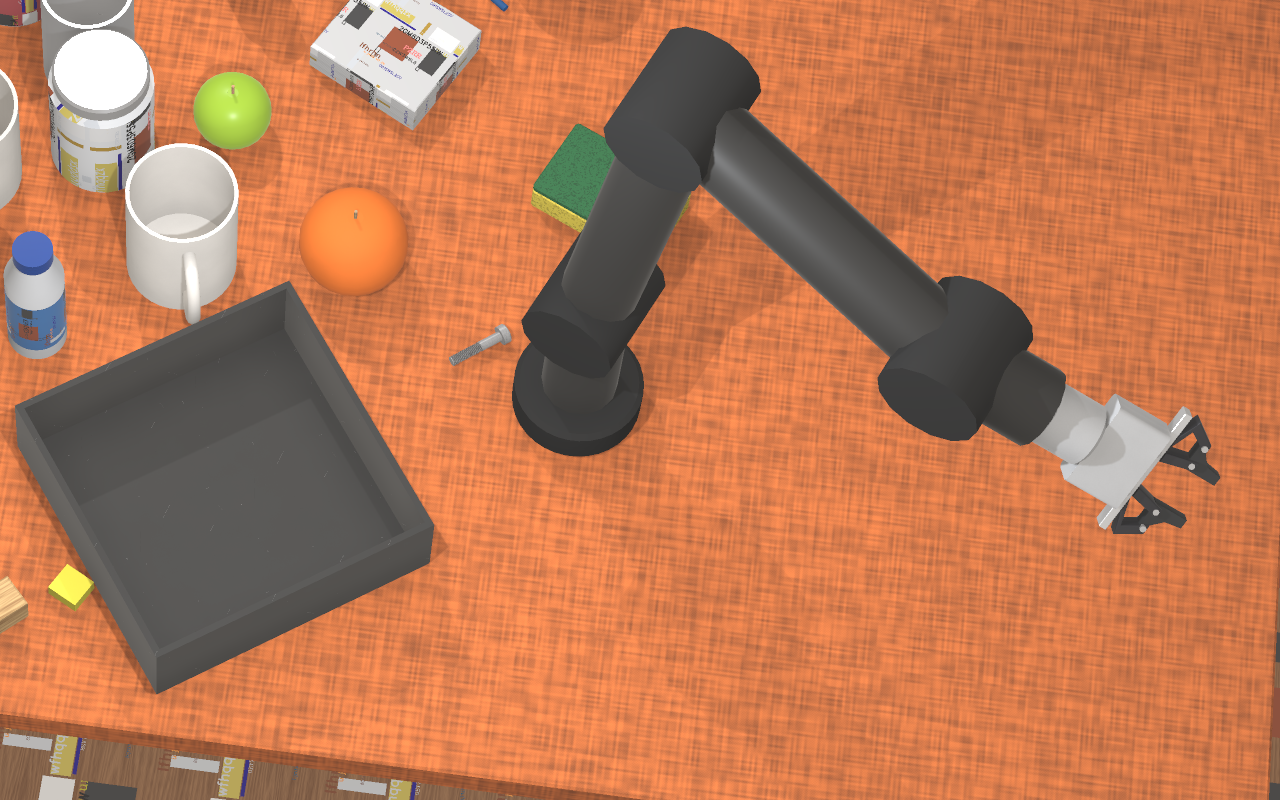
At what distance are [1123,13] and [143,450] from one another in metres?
0.876

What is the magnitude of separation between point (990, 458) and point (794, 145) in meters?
0.304

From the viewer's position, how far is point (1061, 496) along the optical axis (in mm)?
3468

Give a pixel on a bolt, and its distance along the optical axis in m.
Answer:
[483, 344], 3.467 m

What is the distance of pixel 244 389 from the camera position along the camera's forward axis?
3441 mm

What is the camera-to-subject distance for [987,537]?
344.7 centimetres

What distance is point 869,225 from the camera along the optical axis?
301.6 cm

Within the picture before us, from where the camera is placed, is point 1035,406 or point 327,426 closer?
point 1035,406

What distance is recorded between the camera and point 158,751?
409.0 centimetres

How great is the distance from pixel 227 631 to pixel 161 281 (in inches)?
11.72

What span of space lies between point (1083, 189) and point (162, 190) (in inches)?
28.55

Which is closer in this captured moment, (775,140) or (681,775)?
(775,140)

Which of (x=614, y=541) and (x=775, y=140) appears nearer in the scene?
(x=775, y=140)

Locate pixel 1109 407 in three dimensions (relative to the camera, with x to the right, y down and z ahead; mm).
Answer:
(316, 5, 3056)

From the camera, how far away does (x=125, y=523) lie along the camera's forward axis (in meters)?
3.383

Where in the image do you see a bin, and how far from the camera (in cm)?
(223, 486), 340.4 cm

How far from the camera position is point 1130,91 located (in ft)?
11.917

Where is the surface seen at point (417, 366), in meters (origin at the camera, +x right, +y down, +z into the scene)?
(-0.170, -0.026, 3.466)

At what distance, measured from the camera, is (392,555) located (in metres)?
3.341
